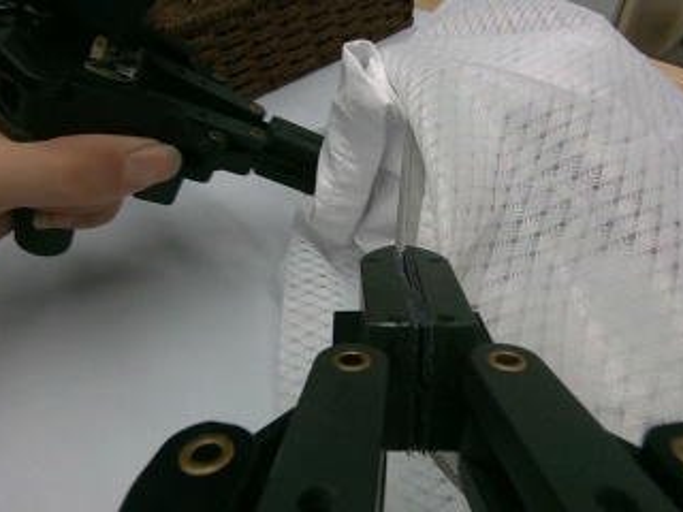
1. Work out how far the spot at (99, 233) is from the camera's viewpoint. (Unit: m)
Approximately 0.273 meters.
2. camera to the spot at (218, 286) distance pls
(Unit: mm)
238 millimeters, roughly.
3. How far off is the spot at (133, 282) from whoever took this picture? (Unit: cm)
Somewhere near 24.5 centimeters.
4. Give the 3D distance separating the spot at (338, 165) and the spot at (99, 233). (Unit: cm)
16.6 centimeters or so.
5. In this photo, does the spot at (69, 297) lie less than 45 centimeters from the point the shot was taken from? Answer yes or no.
Yes
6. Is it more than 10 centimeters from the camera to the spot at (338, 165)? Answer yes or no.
Yes
